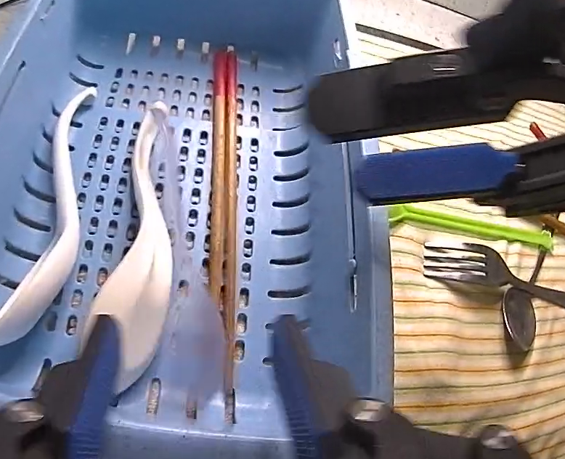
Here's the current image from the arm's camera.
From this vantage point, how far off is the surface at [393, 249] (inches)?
Roughly 9.4 in.
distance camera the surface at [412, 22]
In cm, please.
Estimated at 43.2 cm.
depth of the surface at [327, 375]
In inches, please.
I'd estimate 3.8 in.
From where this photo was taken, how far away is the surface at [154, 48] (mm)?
288 mm.
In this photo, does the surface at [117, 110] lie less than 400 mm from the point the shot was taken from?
Yes.
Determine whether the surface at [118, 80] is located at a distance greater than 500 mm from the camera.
No.
